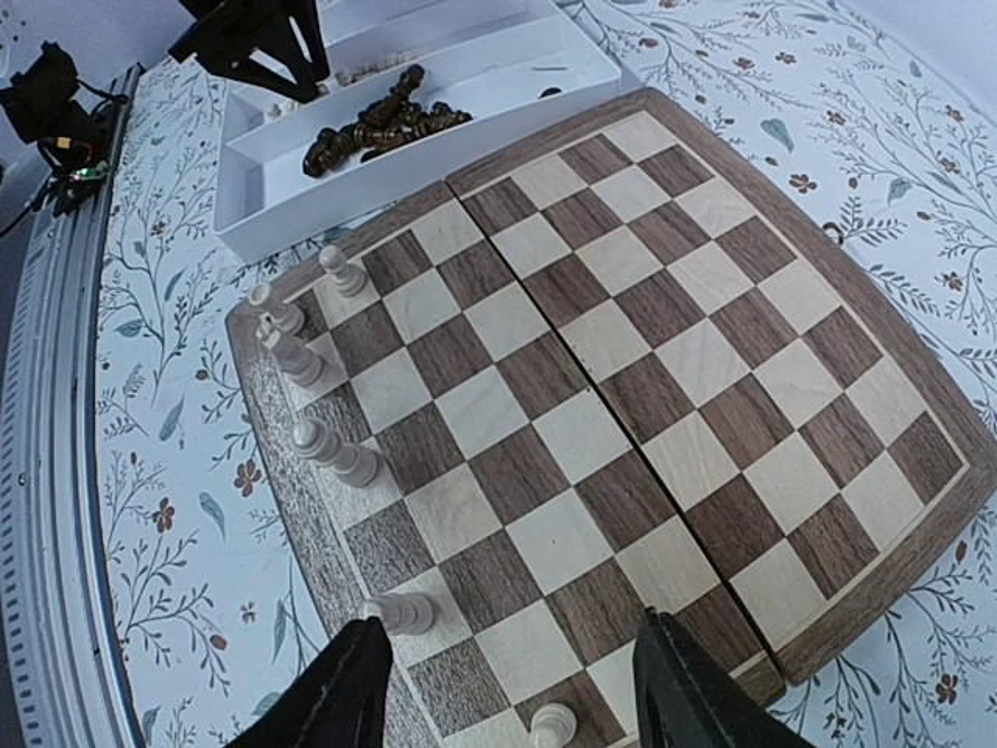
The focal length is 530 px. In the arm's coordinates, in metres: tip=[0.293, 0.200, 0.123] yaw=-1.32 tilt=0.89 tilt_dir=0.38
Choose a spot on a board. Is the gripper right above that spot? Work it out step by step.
Board: pixel (514, 507)
Where the gripper would land: (548, 624)
Offset right in the image ≈ -0.011 m
Offset up in the image ≈ 0.045 m
Image right, in the arm's axes = (cos(yaw), sin(yaw)) = (cos(-1.32), sin(-1.32)) = (0.248, -0.969)
Image up, in the arm's axes = (-sin(yaw), cos(yaw)) = (0.969, 0.248)
Move = offset right * image right + offset up * image up = -0.011 * (0.248, -0.969) + 0.045 * (0.969, 0.248) = (0.041, 0.022) m
Goal = tip + move = (0.293, 0.200) + (0.041, 0.022) = (0.334, 0.222) m
Length of the move = sqrt(0.041^2 + 0.022^2) = 0.047 m
Lined up (within 0.02 m)? 0.047 >= 0.02, so no
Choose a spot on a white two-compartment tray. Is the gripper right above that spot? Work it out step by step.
White two-compartment tray: pixel (489, 55)
Where the gripper would land: (548, 624)
Offset right in the image ≈ -0.021 m
Offset up in the image ≈ 0.357 m
Image right, in the arm's axes = (cos(yaw), sin(yaw)) = (cos(-1.32), sin(-1.32)) = (0.248, -0.969)
Image up, in the arm's axes = (-sin(yaw), cos(yaw)) = (0.969, 0.248)
Move = offset right * image right + offset up * image up = -0.021 * (0.248, -0.969) + 0.357 * (0.969, 0.248) = (0.341, 0.109) m
Goal = tip + move = (0.293, 0.200) + (0.341, 0.109) = (0.634, 0.309) m
Length of the move = sqrt(0.341^2 + 0.109^2) = 0.358 m
Lined up (within 0.02 m)? 0.358 >= 0.02, so no
